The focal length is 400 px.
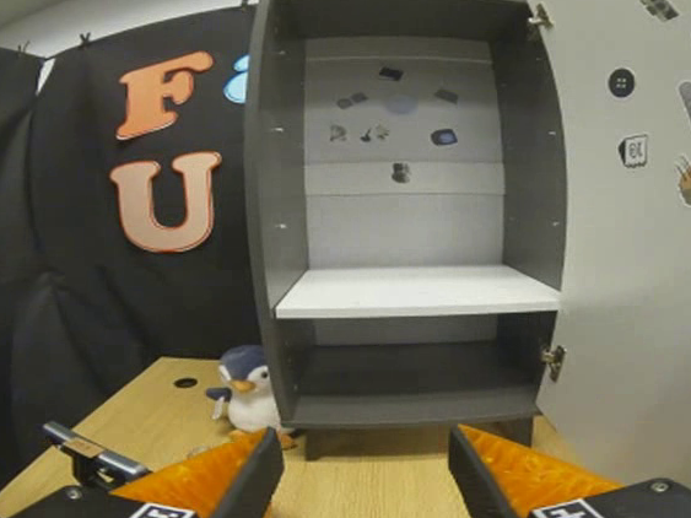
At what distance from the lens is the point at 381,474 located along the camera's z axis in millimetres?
517

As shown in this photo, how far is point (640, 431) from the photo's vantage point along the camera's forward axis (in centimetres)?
26.5

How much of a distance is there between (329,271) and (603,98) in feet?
2.041

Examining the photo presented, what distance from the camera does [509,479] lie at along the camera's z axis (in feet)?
0.298

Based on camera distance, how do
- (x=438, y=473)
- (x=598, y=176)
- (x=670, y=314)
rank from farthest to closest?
(x=438, y=473) → (x=598, y=176) → (x=670, y=314)

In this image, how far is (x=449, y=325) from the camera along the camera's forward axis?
870 millimetres

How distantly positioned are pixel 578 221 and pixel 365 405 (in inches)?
18.09

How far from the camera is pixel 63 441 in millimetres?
263

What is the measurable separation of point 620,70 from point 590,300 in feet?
0.956

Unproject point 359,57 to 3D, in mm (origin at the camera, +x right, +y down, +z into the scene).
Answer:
(25, -521, 777)

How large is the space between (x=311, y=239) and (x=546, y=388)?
579 mm

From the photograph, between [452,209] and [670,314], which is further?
[452,209]

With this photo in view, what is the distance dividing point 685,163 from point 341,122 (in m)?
0.702

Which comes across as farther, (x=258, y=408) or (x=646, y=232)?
(x=258, y=408)

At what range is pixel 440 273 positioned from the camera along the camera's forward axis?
73.1cm

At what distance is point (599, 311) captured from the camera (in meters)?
0.364

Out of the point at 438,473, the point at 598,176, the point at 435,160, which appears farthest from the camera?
the point at 435,160

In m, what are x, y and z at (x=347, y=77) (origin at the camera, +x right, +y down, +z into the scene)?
(0.001, -0.460, 0.789)

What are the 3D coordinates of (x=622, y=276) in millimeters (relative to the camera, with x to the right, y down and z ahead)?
(275, 15, 318)

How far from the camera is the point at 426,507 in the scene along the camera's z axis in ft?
1.402

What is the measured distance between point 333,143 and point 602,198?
1.935 feet

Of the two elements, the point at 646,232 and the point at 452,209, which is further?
the point at 452,209

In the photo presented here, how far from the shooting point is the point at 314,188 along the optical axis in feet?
2.726
